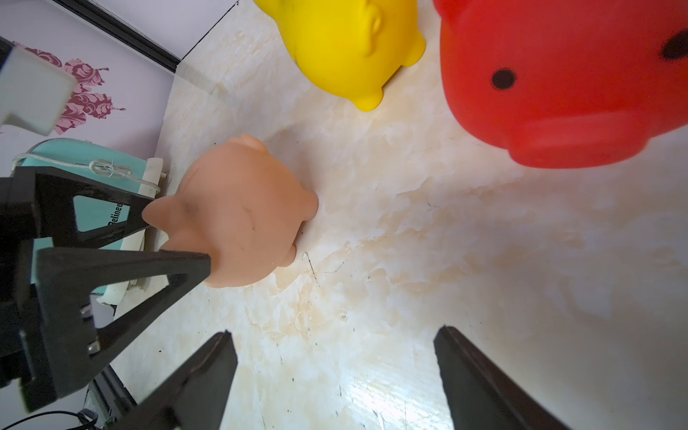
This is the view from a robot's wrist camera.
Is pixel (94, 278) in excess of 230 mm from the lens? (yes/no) no
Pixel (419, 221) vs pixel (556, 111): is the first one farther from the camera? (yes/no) yes
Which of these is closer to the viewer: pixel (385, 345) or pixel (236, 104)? pixel (385, 345)
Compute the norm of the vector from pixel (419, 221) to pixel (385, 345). ~86 mm
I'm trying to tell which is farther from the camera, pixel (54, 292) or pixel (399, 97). pixel (399, 97)
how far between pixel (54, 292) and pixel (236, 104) ~358 mm
